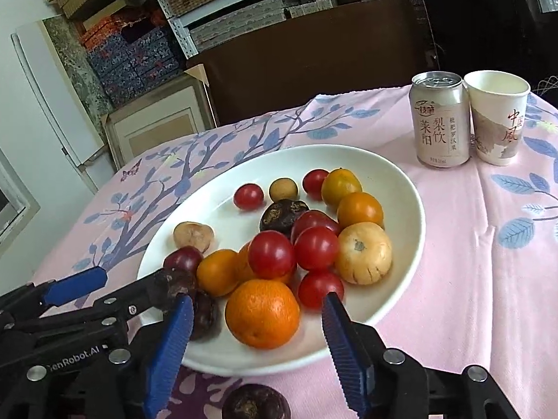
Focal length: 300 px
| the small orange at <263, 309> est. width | 4.6 cm |
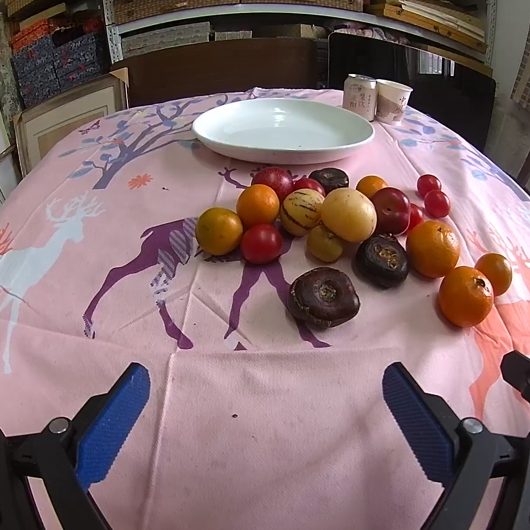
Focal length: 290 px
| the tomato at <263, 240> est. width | 3.0 cm |
